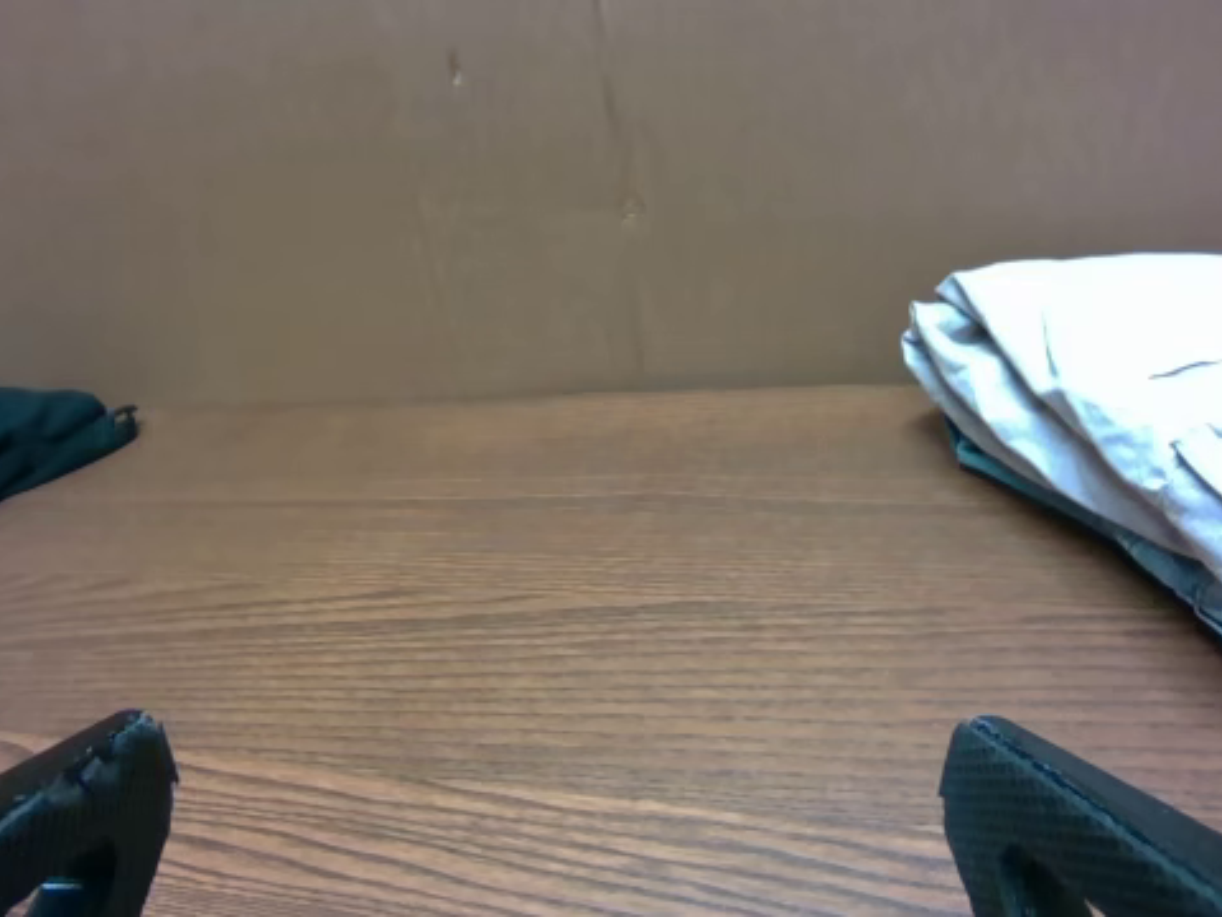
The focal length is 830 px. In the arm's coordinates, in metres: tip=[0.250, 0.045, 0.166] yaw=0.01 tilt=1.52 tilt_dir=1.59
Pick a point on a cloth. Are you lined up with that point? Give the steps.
Cloth: pixel (1159, 373)
Going straight down, the gripper lands: below the image
Gap right in the image ≈ 0.243 m
Gap up in the image ≈ 0.254 m
Image right, in the arm's axes = (cos(yaw), sin(yaw)) = (cos(0.01), sin(0.01)) = (1.000, 0.010)
Image up, in the arm's axes = (-sin(yaw), cos(yaw)) = (-0.010, 1.000)
Move = gap right × image right + gap up × image up = 0.243 × (1.000, 0.010) + 0.254 × (-0.010, 1.000) = (0.240, 0.256) m
Goal = tip + move = (0.250, 0.045) + (0.240, 0.256) = (0.490, 0.301) m
Distance to move = √(0.240² + 0.256²) = 0.351 m
Lined up (within 0.02 m)? 0.351 ≥ 0.02, so no
